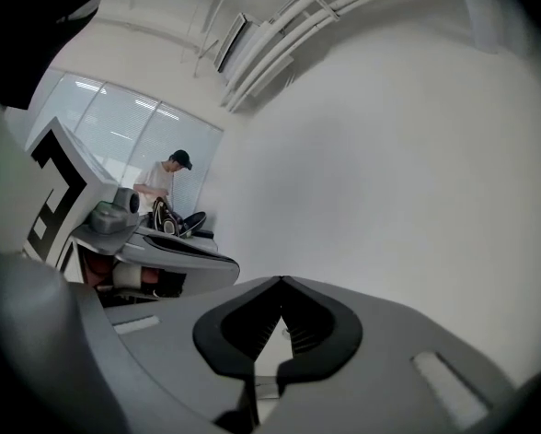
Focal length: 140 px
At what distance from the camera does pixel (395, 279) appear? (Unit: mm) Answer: About 294 mm.
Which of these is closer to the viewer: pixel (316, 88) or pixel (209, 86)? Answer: Pixel (316, 88).
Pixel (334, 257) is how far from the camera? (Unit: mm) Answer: About 471 mm.
